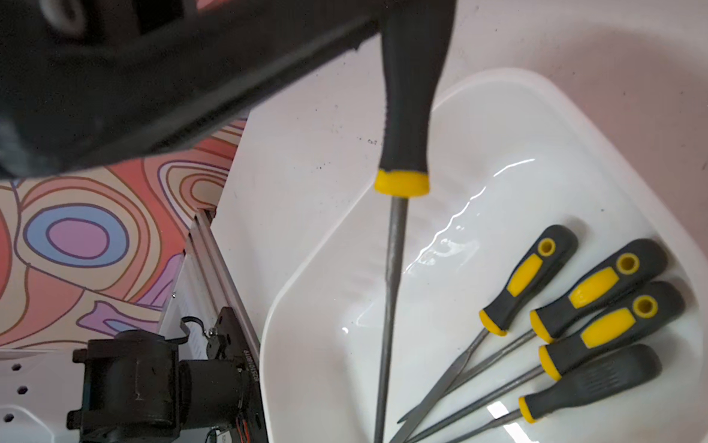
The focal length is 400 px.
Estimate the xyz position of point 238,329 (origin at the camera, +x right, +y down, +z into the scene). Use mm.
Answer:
(-133, 117, 461)

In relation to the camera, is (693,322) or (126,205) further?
(126,205)

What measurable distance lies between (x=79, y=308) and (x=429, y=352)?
619 millimetres

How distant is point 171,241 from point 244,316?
0.267 metres

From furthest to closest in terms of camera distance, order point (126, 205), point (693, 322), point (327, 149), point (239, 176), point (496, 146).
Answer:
point (126, 205)
point (239, 176)
point (327, 149)
point (496, 146)
point (693, 322)

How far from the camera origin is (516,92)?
193 millimetres

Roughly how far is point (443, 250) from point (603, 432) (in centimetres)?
12.8

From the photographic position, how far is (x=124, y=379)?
33.5 centimetres

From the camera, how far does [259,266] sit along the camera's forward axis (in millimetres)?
467

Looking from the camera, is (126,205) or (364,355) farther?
(126,205)

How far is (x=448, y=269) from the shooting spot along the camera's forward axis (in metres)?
0.256

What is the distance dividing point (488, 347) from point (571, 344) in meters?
0.054

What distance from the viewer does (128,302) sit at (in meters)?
0.675

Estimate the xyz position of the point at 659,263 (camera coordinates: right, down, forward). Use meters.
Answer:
(0.127, 0.016, 0.160)

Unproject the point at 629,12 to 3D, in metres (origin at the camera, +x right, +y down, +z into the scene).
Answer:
(0.138, -0.096, 0.205)

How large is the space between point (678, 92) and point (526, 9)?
10.6 cm

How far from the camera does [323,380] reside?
291 millimetres

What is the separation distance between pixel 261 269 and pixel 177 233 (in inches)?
10.55

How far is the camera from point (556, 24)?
0.235m

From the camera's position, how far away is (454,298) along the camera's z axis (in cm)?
24.7

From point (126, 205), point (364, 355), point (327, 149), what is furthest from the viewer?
point (126, 205)

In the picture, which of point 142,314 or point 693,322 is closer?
point 693,322

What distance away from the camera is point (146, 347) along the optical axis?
1.175 feet
